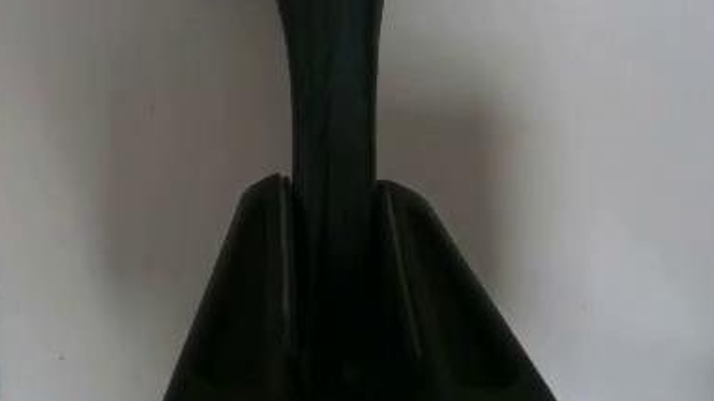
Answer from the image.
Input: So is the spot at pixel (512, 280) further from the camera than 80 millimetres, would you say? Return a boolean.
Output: True
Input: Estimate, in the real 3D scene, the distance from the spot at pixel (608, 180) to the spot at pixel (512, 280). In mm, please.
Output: 36
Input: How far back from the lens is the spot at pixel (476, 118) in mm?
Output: 164
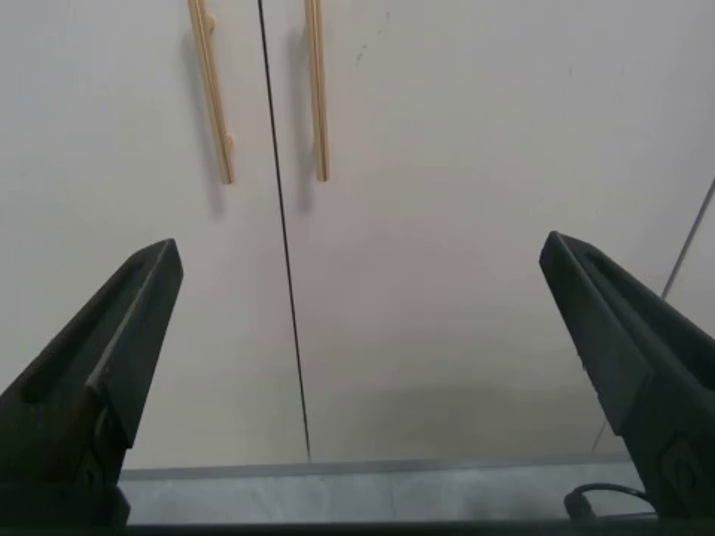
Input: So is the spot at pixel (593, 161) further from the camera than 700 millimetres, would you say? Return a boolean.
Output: False
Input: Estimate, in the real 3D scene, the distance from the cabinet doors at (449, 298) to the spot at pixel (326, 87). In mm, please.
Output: 255
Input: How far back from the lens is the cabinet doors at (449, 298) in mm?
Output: 522
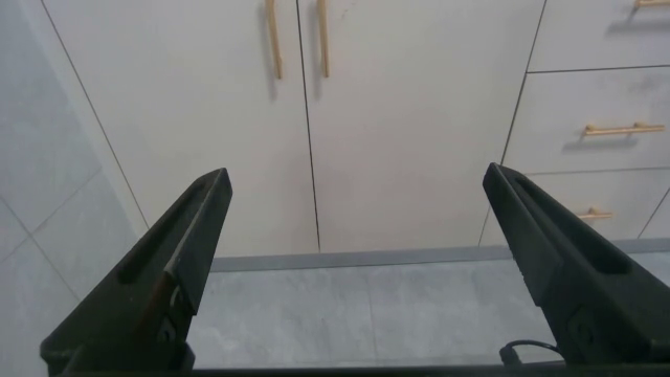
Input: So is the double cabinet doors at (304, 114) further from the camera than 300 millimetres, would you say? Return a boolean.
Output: True
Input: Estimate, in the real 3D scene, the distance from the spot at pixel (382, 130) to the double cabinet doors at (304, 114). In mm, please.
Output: 157
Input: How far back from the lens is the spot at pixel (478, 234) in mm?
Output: 849
